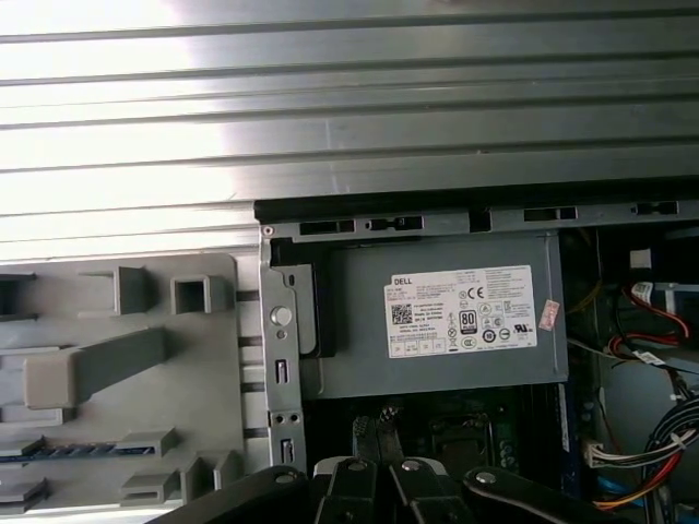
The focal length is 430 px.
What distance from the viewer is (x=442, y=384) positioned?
22.2cm

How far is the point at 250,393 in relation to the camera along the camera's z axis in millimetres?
375

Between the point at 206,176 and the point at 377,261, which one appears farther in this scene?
the point at 206,176

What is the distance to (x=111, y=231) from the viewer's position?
37.7 centimetres

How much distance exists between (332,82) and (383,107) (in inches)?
2.00

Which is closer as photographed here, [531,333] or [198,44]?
[531,333]

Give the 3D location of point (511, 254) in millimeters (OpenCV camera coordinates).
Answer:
(85, -7, 224)

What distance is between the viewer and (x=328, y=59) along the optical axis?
38.5cm

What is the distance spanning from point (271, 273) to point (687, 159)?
0.398m

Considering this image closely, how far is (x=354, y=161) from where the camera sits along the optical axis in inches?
15.05

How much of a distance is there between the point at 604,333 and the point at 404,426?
18.8cm

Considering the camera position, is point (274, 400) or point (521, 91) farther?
point (521, 91)

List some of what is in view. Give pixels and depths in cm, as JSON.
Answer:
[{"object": "holder plate", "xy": [225, 284], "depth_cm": 37.2}, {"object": "ram", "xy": [75, 450], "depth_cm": 35.4}]

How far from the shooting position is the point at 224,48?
383 mm

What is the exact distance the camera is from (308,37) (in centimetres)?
38.5

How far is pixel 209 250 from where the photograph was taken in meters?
0.378

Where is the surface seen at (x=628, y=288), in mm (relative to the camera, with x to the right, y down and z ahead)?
(210, 16, 321)

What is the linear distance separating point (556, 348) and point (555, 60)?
294 millimetres
